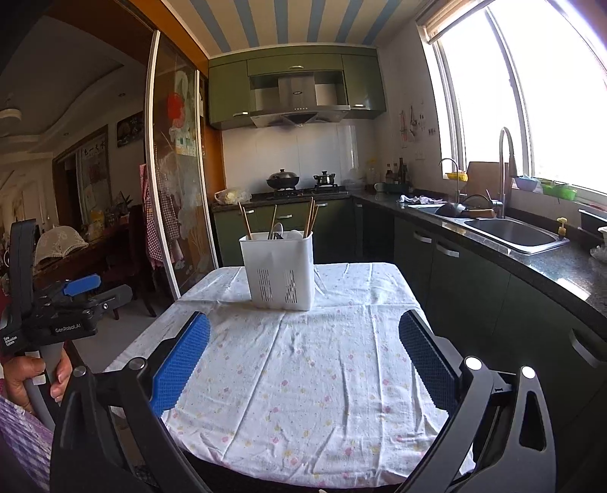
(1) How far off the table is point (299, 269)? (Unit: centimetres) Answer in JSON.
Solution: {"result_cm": 9.7}
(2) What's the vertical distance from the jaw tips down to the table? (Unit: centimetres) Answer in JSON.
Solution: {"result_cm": 19.5}
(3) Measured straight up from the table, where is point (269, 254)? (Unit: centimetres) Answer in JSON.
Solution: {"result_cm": 12.6}
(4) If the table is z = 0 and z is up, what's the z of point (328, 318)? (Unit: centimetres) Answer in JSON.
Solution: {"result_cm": 0.0}
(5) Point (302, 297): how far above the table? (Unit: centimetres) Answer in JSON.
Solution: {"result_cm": 3.3}
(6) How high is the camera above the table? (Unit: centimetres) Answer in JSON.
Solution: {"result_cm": 27.0}
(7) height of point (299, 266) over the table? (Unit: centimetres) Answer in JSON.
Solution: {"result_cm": 10.2}
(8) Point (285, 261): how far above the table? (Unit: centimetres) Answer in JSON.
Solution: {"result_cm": 11.2}
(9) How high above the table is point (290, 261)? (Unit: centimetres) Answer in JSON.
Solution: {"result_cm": 11.2}
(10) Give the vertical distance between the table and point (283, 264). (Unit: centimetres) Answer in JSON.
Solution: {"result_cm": 10.7}
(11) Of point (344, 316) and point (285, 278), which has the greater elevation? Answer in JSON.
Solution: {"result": "point (285, 278)"}
